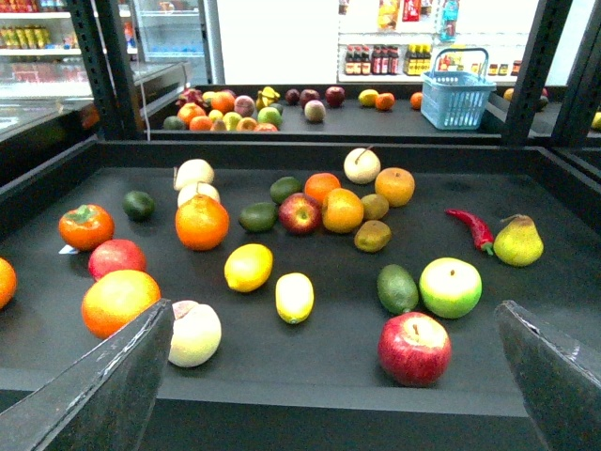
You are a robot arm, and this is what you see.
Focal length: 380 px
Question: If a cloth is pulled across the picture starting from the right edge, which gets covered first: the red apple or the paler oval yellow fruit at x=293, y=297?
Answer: the red apple

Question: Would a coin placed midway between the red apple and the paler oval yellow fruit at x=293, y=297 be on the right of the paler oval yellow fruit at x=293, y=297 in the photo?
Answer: yes

